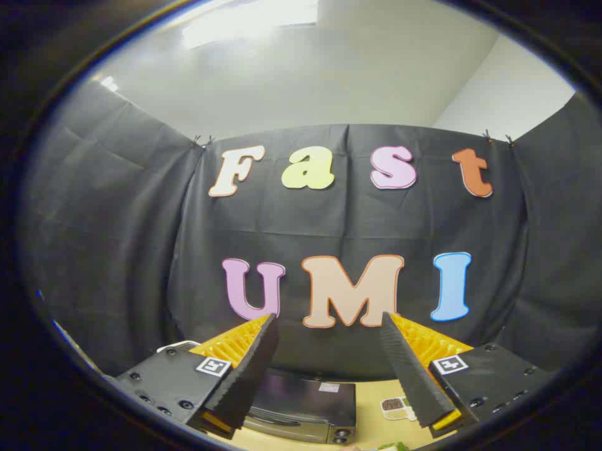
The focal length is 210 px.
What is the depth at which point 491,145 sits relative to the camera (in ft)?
2.057

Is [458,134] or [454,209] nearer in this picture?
[454,209]

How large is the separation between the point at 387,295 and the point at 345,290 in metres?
0.149

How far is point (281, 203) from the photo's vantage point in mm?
805

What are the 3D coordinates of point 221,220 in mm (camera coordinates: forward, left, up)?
(861, 354, 26)

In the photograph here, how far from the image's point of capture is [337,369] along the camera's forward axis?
1.878 ft

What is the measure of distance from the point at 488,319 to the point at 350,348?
23.11 inches

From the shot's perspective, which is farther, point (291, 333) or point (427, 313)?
point (291, 333)

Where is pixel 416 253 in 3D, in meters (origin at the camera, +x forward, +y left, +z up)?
(0.624, -0.394, -0.110)

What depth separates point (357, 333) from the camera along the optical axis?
0.600 metres

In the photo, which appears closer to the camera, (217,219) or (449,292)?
(449,292)

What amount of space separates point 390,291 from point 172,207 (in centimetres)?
104.6

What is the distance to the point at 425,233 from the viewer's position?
2.078ft

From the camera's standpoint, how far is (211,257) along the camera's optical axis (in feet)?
2.693

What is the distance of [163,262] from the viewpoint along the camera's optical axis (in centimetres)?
79.4

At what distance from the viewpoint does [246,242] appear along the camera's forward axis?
31.43 inches

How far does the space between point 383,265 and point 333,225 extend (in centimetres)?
23.8

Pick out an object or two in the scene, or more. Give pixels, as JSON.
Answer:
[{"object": "tan tabletop", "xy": [373, 426]}, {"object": "dark toaster oven", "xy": [304, 407]}]
